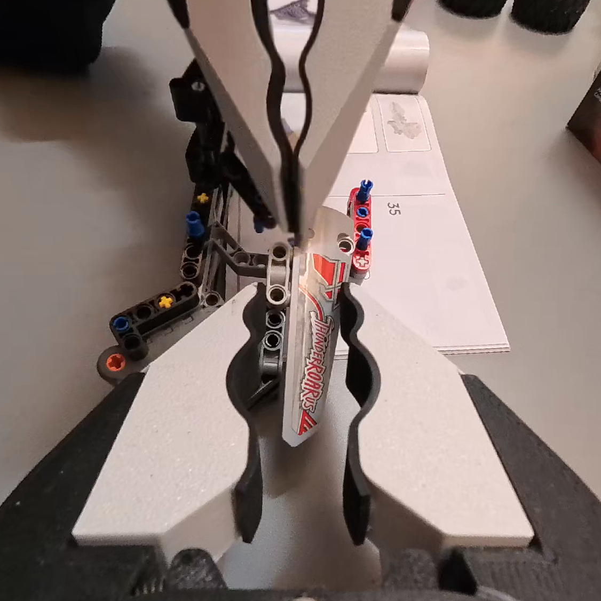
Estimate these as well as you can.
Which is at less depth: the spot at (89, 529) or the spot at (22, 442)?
The spot at (89, 529).
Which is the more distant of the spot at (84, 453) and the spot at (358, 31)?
The spot at (358, 31).
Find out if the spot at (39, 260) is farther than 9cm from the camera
Yes.
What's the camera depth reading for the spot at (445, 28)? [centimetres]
Approximately 36.0cm.
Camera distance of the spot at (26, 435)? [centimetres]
Approximately 16.3cm.
